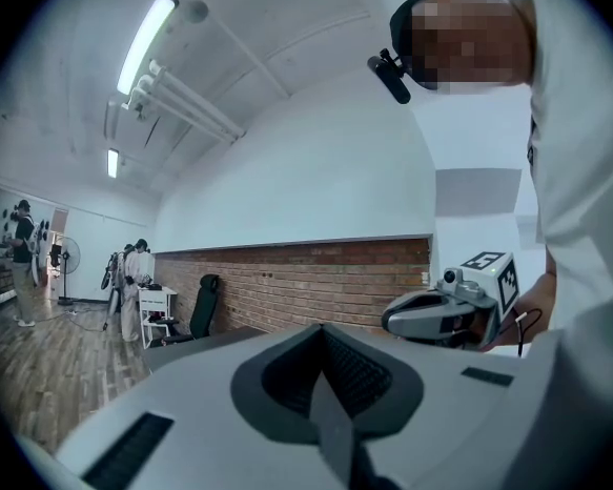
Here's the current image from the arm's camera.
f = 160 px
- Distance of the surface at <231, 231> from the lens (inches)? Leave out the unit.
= 52.7
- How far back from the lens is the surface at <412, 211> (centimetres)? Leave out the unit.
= 66.7
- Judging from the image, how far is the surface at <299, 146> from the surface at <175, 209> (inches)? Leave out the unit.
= 106.8
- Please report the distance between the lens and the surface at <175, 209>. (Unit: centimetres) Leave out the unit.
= 246.0
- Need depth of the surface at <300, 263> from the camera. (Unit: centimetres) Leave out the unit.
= 109.7
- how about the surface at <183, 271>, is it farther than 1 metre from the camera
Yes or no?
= Yes
